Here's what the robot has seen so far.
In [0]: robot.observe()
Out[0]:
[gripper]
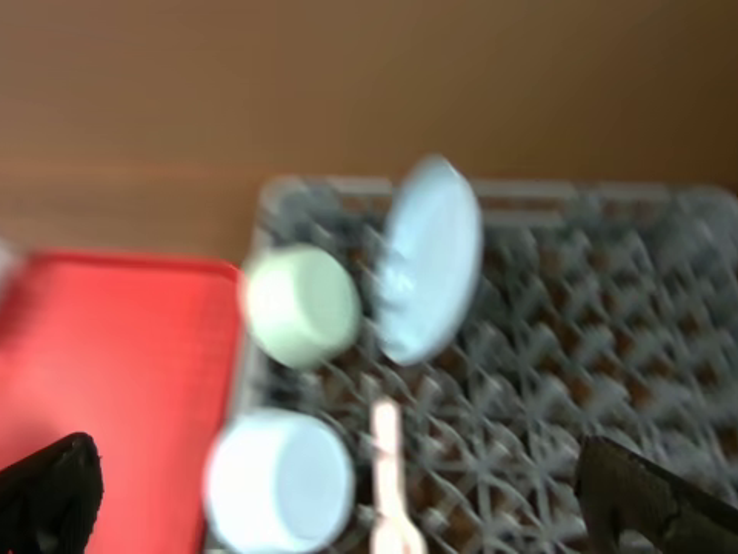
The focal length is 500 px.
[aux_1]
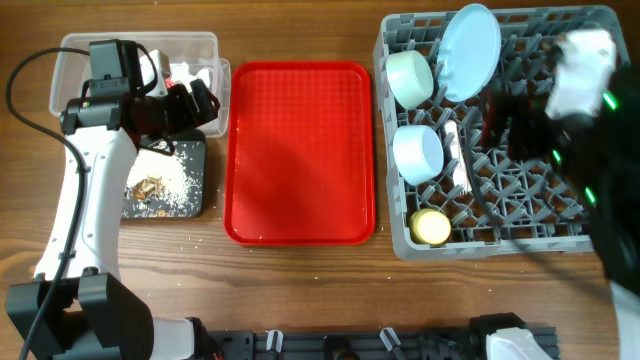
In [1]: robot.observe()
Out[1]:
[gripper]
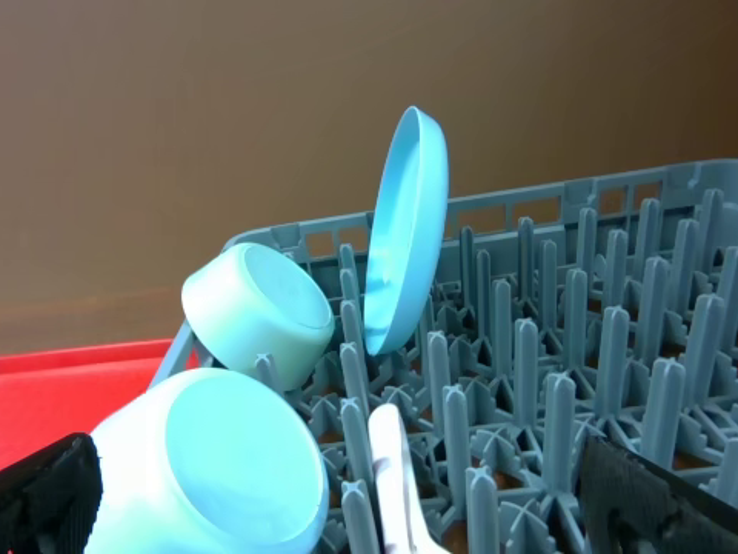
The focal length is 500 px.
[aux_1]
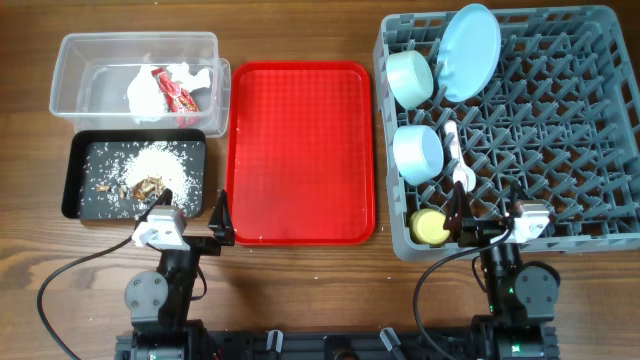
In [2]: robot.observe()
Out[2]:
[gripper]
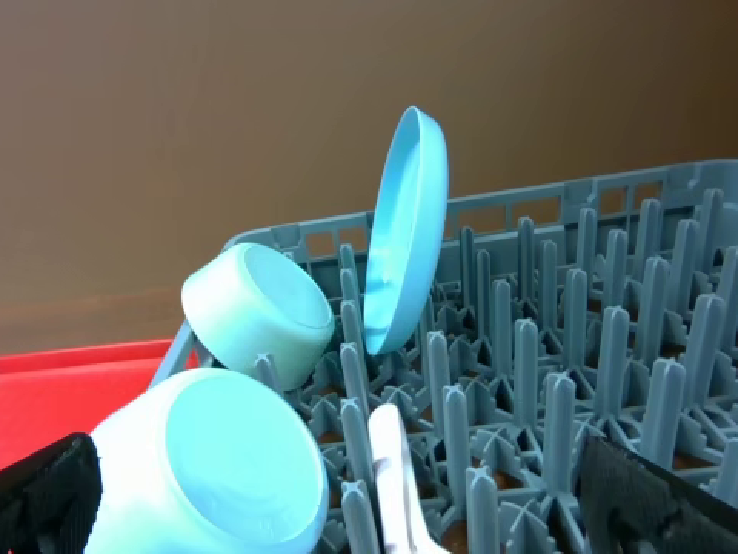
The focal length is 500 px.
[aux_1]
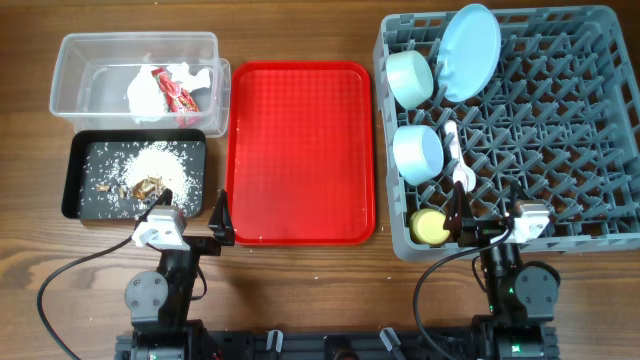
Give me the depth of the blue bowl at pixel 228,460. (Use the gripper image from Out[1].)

8.2 inches

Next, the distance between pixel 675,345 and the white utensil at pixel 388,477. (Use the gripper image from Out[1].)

10.2 inches

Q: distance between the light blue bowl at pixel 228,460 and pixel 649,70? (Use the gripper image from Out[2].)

22.9 inches

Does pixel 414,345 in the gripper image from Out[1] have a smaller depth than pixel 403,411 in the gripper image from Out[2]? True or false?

false

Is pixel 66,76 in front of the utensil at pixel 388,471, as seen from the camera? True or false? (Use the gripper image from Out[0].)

false

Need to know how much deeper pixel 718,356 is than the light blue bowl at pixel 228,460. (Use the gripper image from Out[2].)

5.4 inches

